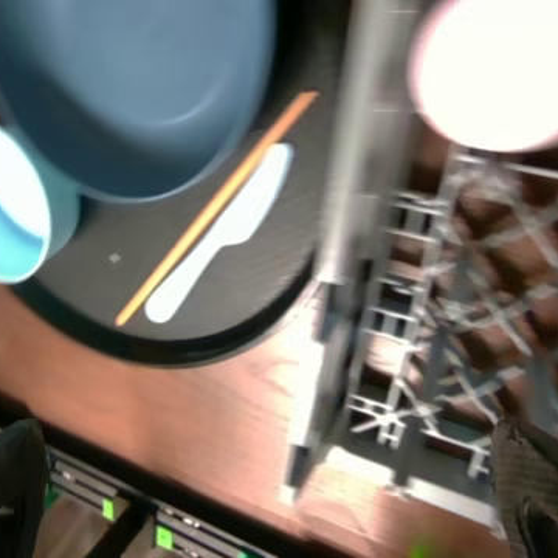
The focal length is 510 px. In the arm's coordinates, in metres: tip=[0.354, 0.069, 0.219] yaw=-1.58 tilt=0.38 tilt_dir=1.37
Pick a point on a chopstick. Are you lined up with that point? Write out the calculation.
Chopstick: pixel (285, 121)
Spot straight below the gripper: (412, 215)
Gap right in the picture ≈ -0.080 m
Gap up in the picture ≈ 0.047 m
Picture right, in the arm's axes = (cos(yaw), sin(yaw)) = (cos(-1.58), sin(-1.58)) = (-0.009, -1.000)
Picture up, in the arm's axes = (-sin(yaw), cos(yaw)) = (1.000, -0.009)
Move = gap right × picture right + gap up × picture up = -0.080 × (-0.009, -1.000) + 0.047 × (1.000, -0.009) = (0.048, 0.080) m
New position = tip + move = (0.354, 0.069) + (0.048, 0.080) = (0.402, 0.149) m
Length of the move = √(0.048² + 0.080²) = 0.093 m
Lined up (within 0.02 m)? 0.093 ≥ 0.02, so no
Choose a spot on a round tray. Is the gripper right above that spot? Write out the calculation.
Round tray: pixel (254, 279)
Spot straight below the gripper: (412, 215)
Gap right in the picture ≈ -0.103 m
Gap up in the picture ≈ -0.060 m
Picture right, in the arm's axes = (cos(yaw), sin(yaw)) = (cos(-1.58), sin(-1.58)) = (-0.009, -1.000)
Picture up, in the arm's axes = (-sin(yaw), cos(yaw)) = (1.000, -0.009)
Move = gap right × picture right + gap up × picture up = -0.103 × (-0.009, -1.000) + (-0.060) × (1.000, -0.009) = (-0.059, 0.104) m
New position = tip + move = (0.354, 0.069) + (-0.059, 0.104) = (0.295, 0.173) m
Length of the move = √((-0.059)² + 0.104²) = 0.120 m
Lined up (within 0.02 m)? 0.120 ≥ 0.02, so no
